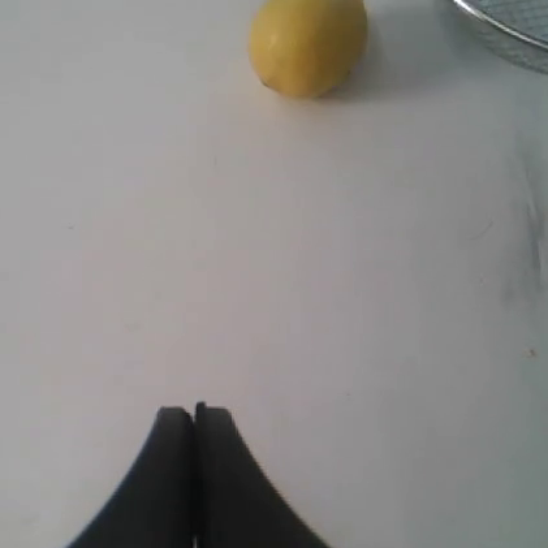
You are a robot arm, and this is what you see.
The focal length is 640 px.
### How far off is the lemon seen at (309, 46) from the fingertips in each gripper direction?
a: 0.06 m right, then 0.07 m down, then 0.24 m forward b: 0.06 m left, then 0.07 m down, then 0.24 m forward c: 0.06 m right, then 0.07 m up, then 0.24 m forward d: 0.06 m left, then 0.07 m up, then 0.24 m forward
c

